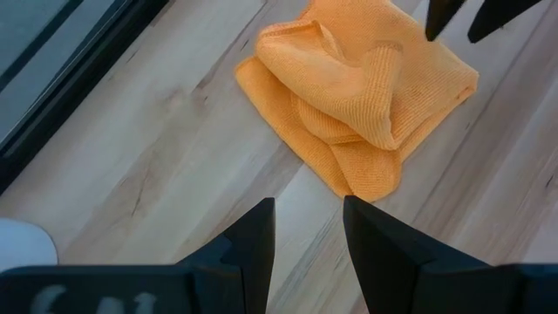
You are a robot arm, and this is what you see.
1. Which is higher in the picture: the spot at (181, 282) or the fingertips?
the fingertips
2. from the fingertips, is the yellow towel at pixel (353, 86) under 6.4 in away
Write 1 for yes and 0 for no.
1
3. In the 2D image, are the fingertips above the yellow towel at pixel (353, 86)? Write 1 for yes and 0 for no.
0
